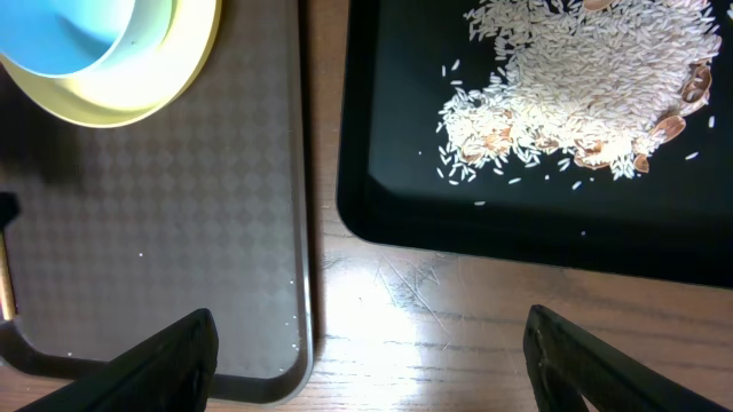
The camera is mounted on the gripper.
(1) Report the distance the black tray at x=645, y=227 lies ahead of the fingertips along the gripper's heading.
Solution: Something like 4.9 inches.
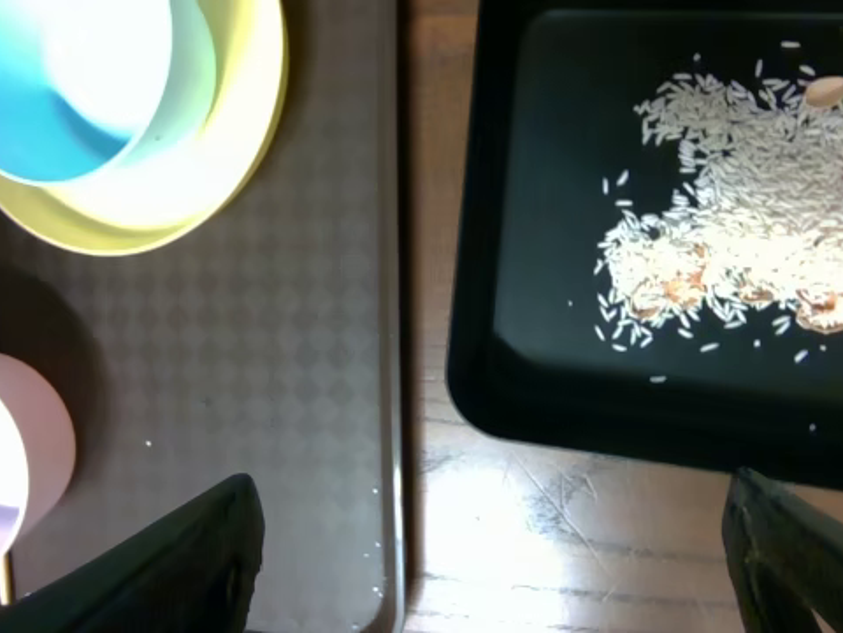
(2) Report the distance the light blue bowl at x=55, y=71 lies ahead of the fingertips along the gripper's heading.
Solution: Something like 9.1 inches.
